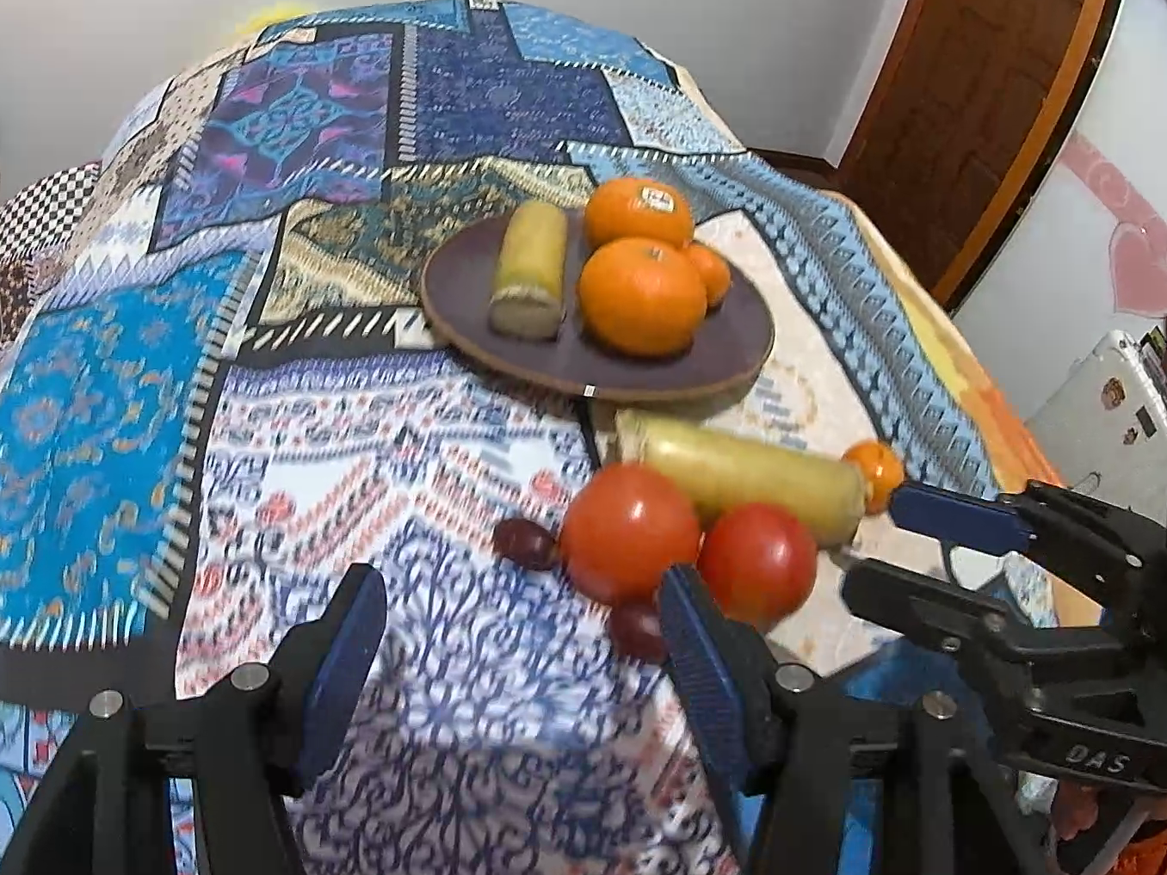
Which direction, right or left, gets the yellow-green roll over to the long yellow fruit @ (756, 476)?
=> right
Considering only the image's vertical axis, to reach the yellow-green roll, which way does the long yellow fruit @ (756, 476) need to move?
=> up
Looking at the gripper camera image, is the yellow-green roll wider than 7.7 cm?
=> No.
